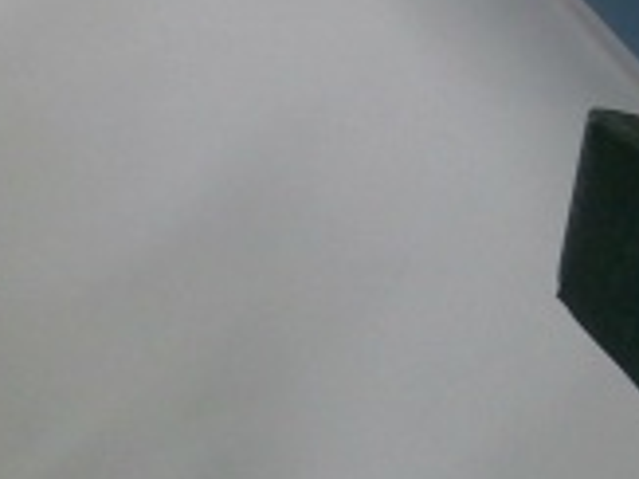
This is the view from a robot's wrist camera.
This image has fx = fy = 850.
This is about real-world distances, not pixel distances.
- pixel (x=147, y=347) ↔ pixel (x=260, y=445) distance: 1.2 inches
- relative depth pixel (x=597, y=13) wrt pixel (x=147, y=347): 3.0 inches
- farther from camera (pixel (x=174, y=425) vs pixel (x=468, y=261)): pixel (x=468, y=261)
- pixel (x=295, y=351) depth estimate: 7.0 inches
